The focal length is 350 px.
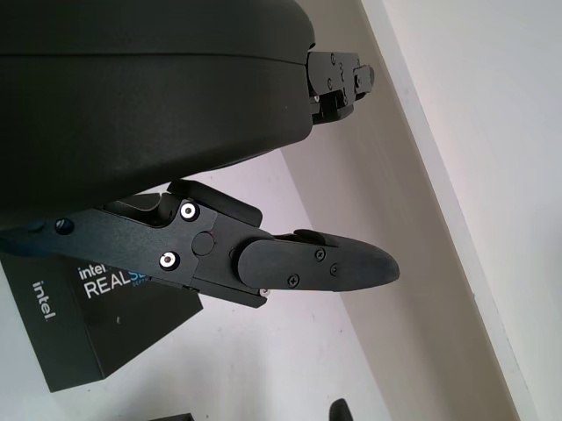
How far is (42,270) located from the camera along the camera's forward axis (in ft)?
0.628

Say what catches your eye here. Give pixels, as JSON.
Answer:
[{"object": "lid", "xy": [97, 320]}]

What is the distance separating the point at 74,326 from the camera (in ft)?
0.633
